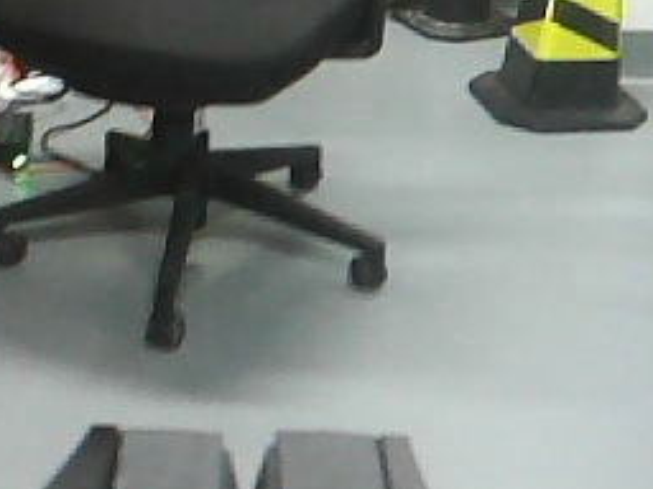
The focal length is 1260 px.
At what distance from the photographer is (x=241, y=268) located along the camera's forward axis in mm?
2042

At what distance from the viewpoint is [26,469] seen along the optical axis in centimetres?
153.8

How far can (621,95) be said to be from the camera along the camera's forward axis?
9.144ft

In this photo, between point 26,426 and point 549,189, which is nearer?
point 26,426

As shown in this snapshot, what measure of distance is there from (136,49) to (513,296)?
759 mm

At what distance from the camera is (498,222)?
7.448 ft

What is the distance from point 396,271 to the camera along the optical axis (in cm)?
206.8

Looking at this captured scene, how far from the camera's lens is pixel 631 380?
1.819 metres

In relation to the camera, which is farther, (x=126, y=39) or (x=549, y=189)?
(x=549, y=189)

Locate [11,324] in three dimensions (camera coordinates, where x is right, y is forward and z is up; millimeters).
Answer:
(-469, 1843, -120)

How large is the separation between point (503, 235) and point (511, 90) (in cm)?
65.4

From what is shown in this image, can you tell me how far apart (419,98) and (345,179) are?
1.623ft

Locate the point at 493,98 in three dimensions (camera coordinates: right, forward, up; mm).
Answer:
(358, 2761, 317)

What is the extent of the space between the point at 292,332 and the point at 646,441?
517 millimetres

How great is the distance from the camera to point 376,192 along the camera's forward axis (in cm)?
235.9

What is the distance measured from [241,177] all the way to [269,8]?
0.376m

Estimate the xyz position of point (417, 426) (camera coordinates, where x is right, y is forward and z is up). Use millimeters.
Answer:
(118, 1675, -241)

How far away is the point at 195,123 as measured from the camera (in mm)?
2030

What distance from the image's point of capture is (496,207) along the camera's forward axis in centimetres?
232.7

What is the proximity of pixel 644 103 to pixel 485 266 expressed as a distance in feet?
3.013
